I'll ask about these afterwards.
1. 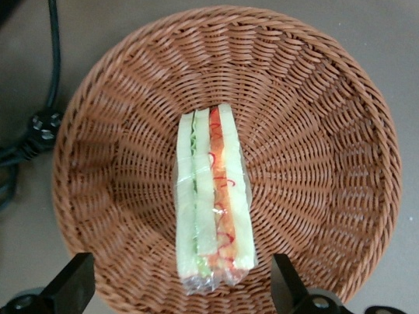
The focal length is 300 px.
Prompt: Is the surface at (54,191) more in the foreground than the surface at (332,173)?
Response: yep

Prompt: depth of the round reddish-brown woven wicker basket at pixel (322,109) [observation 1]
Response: approximately 11.2 inches

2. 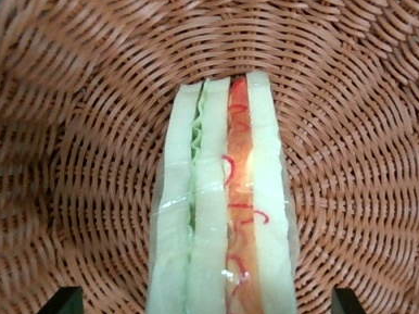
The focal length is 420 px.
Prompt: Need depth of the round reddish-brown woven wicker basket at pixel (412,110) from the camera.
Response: approximately 9.1 inches

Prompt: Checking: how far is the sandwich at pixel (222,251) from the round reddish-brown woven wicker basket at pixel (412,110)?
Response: approximately 5.9 inches

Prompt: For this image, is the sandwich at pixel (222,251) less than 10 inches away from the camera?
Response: yep

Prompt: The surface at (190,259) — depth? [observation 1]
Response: approximately 7.3 inches

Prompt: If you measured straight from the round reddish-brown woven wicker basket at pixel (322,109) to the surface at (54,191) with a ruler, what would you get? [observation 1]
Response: approximately 9.9 inches

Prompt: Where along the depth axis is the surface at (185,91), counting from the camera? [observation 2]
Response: approximately 8.5 inches

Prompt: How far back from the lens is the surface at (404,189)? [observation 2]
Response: approximately 9.0 inches

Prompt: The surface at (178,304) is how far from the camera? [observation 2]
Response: approximately 5.5 inches

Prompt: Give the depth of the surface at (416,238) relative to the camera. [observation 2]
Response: approximately 9.1 inches

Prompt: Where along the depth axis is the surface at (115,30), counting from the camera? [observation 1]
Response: approximately 11.7 inches

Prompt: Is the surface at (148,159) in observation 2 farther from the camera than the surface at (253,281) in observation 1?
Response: nope

